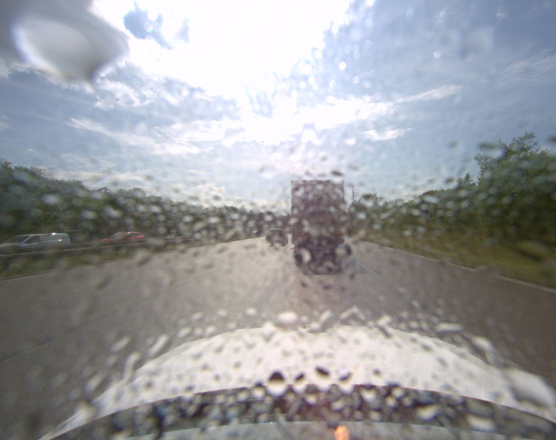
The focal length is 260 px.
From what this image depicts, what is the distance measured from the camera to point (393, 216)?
4569cm

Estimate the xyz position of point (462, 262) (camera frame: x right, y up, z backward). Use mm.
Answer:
(7610, -1724, -9775)

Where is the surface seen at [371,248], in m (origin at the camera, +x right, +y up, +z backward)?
(6.97, -2.06, -18.34)

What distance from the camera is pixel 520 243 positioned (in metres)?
13.8

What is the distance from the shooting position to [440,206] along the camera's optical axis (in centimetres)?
2638

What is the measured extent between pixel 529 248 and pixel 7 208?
202 feet

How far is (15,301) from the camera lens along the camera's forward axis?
6.29m

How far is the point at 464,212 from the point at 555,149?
24.7 feet

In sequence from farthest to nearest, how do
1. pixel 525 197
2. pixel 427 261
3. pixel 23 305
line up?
pixel 525 197
pixel 427 261
pixel 23 305

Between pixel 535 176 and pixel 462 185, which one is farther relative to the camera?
pixel 462 185

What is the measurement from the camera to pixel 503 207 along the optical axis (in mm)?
14641

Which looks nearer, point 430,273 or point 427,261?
point 430,273

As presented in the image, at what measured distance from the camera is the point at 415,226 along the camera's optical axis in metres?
31.9

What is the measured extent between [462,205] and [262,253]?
65.6 feet

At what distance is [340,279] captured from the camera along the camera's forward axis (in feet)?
24.0

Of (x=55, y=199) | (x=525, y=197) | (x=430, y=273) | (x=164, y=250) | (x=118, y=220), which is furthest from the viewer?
(x=118, y=220)

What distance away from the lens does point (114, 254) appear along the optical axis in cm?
1650

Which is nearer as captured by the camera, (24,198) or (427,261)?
(427,261)

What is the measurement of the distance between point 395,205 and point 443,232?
62.0 feet

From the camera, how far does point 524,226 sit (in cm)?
1393

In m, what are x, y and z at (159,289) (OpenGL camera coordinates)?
(-2.94, -1.74, -6.97)

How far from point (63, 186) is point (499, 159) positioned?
320 ft

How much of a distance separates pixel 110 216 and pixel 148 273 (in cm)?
5660
